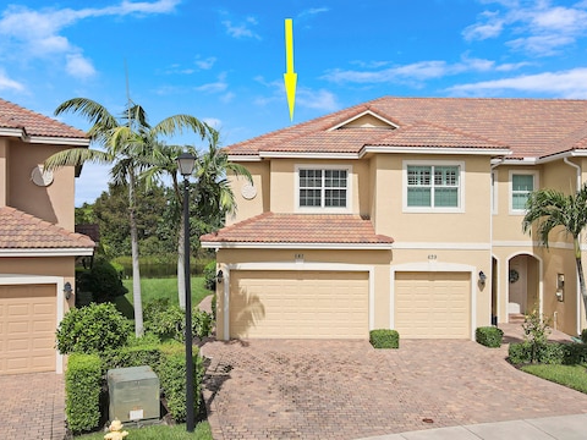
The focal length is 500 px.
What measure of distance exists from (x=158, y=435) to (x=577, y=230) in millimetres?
10794

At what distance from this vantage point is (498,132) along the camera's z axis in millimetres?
19889

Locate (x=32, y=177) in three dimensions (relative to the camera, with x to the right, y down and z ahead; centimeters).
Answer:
(-754, -122, 1483)

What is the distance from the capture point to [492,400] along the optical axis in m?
10.8

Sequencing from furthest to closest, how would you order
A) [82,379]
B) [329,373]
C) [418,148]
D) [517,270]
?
1. [517,270]
2. [418,148]
3. [329,373]
4. [82,379]

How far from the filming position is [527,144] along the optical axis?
19.1 metres

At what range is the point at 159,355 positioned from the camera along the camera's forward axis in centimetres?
1055

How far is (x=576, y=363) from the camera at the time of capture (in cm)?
1330

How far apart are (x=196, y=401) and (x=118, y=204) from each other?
36259 mm

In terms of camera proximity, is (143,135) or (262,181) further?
(262,181)

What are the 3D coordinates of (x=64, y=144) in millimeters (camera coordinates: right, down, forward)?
(-6659, -2188, 14892)

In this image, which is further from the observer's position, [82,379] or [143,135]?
[143,135]

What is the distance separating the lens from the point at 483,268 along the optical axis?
16.1 metres

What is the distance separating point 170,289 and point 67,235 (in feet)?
52.0

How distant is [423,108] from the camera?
21721 mm

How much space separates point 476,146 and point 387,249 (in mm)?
4368

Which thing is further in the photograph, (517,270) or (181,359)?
(517,270)

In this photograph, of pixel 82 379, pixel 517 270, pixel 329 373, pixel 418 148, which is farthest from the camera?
pixel 517 270

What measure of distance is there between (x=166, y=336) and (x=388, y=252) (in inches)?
283

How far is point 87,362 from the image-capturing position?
928cm

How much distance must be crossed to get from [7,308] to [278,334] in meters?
7.53

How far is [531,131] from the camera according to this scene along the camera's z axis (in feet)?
65.7

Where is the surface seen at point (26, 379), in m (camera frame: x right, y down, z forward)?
(-6.40, 3.83, 12.31)
